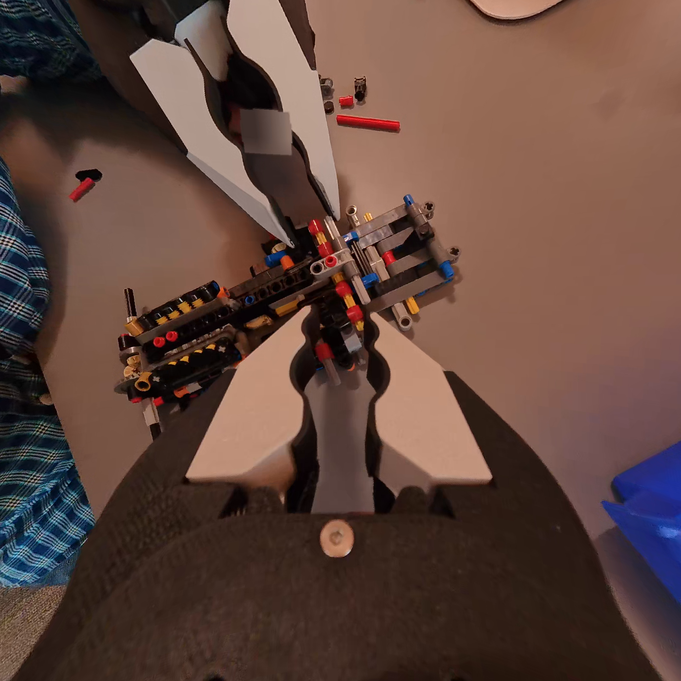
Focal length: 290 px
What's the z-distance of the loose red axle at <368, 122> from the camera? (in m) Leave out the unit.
0.204
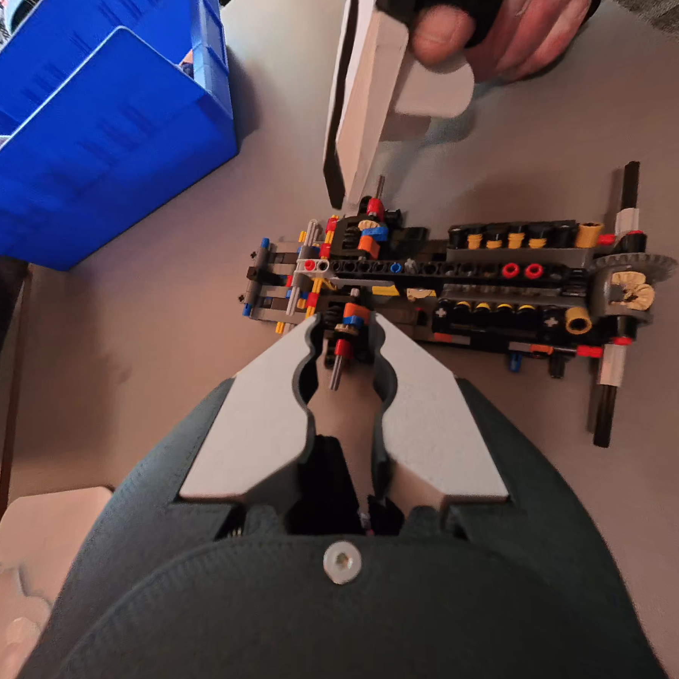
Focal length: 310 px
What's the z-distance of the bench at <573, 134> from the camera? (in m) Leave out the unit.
0.161
